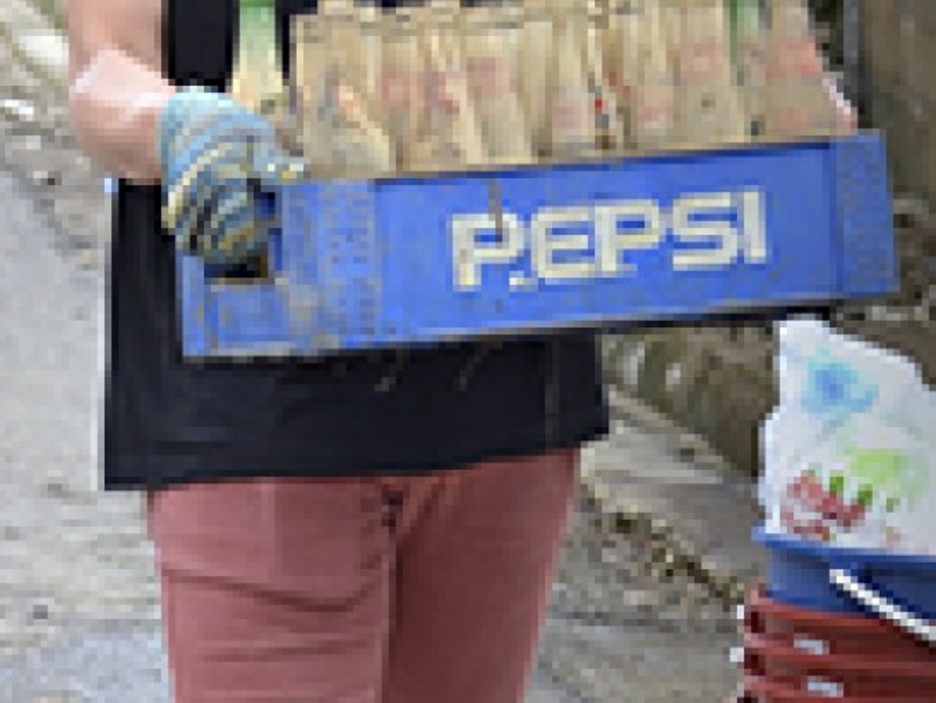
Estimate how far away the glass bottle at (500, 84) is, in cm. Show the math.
Endpoints: (487, 3), (502, 164)
Physical size ~ 15.6 cm
Size in pixels = sqrt((502 - 487)**2 + (164 - 3)**2) = 162 px
Focal length ~ 4980 px
Depth = focal length * physical size / size in pixels = 4980 * 15.6 / 162 = 479.6 cm
